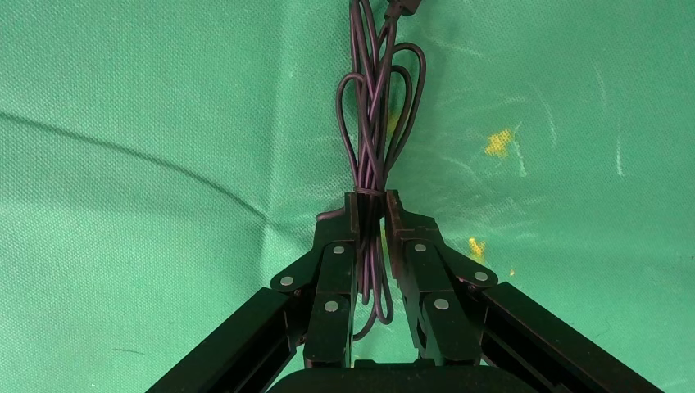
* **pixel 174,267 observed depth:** 18.0 cm
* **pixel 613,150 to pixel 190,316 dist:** 24.2 cm
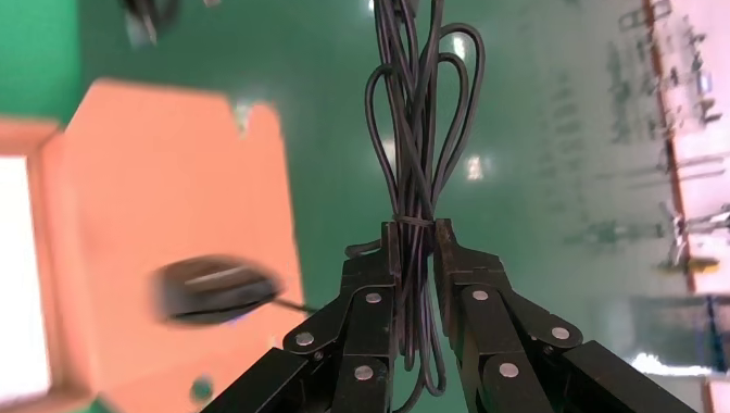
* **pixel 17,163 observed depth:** 42.2 cm
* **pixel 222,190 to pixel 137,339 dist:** 16.8 cm
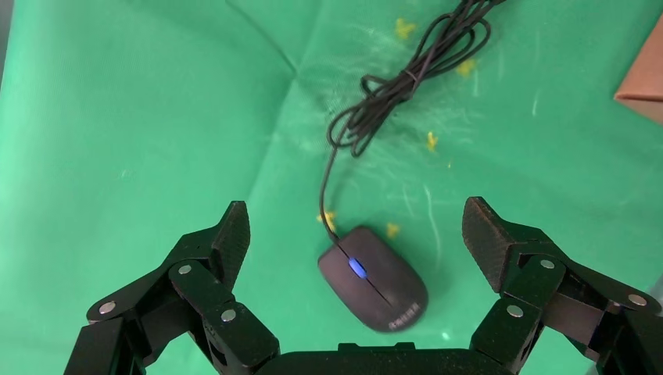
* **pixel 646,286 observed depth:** 37.4 cm
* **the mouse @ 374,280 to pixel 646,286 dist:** 32.8 cm
